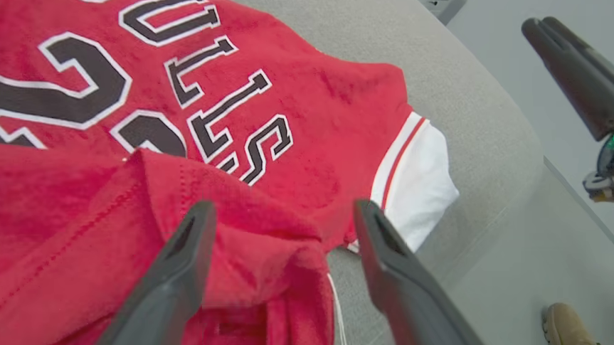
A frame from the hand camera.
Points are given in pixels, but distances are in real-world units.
how far apart pixel x=247, y=24 and pixel x=590, y=57
Tell me briefly.
Answer: Looks like 20 cm.
Next: pixel x=590, y=57 or pixel x=410, y=131, which is closer to the camera? Tell me briefly.
Answer: Pixel x=590, y=57 is nearer the lens.
Pixel x=444, y=201 to pixel x=410, y=131, how far? Tell me briefly.
Answer: 6 cm or so.
I wonder if pixel x=444, y=201 is further away from the camera than pixel x=566, y=60.
Answer: yes
